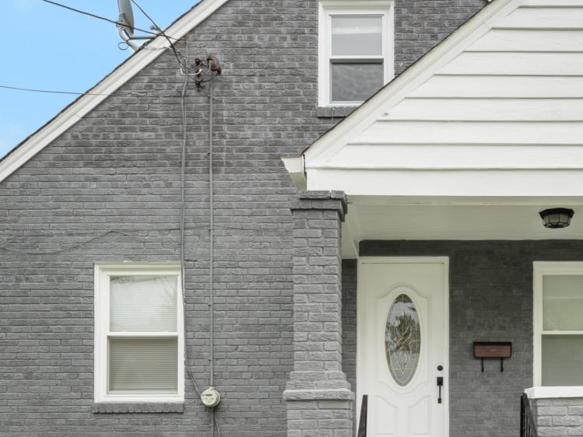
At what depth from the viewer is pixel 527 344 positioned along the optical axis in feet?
33.7

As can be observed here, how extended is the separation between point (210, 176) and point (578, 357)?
459 centimetres

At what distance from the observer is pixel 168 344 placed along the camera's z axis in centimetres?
1074

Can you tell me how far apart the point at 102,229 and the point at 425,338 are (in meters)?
3.80

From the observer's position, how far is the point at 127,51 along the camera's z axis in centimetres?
1147

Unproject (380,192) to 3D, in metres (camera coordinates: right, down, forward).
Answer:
(0.77, -0.22, 8.22)

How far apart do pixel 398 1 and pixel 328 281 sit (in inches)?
169

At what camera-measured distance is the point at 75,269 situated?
1085 cm

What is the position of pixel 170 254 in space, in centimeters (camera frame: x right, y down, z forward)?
(-133, 42, 1078)

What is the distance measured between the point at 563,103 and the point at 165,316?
5055 mm

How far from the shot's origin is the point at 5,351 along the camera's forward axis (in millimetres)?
10776

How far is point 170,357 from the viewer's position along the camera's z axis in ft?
35.2

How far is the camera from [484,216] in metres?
9.37

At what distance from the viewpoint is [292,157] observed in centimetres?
919

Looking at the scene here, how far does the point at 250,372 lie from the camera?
10.5 meters

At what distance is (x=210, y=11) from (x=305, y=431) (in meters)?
5.33

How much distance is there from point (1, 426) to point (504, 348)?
5.60 metres

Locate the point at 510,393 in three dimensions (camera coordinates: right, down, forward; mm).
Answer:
(2410, 1922, 10186)
